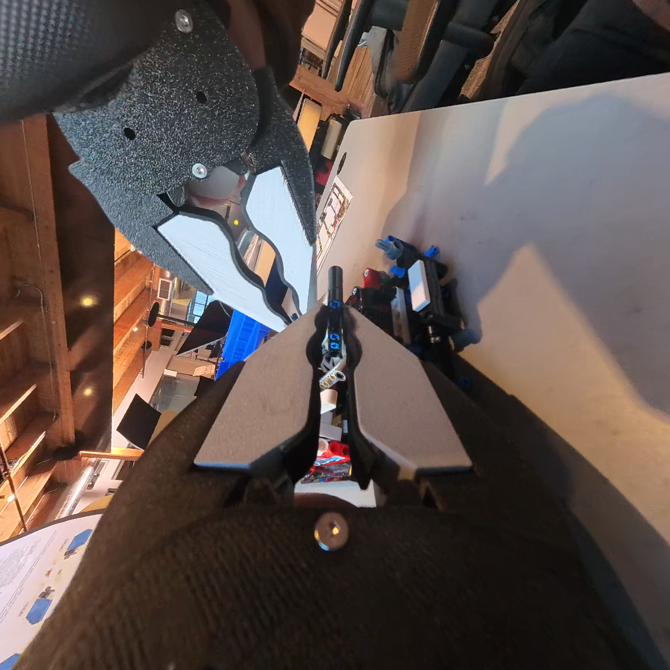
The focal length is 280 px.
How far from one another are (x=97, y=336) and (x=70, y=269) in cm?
111.6

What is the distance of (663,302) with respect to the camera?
0.223 ft

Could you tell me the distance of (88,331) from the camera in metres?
4.329

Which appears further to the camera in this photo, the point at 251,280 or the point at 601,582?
the point at 251,280

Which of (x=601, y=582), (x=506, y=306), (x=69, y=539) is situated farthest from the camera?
(x=69, y=539)

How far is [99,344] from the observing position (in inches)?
177.17

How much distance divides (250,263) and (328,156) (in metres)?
0.300

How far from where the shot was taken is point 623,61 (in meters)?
0.177

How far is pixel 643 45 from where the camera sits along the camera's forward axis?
0.168 meters

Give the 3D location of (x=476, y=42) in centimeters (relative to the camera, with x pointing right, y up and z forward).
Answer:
(32.8, 67.6, 65.0)

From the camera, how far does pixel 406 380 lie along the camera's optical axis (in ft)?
0.286

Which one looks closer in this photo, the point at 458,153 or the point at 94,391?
the point at 458,153

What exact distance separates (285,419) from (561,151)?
13.4 cm

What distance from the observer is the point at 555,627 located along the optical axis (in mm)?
40

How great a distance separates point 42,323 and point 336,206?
5.605 m

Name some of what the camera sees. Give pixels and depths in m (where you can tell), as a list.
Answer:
- desk [543, 203]: 0.104 m
- black beam [335, 290]: 0.136 m
- printed sheet [332, 217]

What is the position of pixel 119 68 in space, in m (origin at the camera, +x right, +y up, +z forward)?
(-0.070, 0.086, 0.091)

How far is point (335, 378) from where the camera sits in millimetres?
150
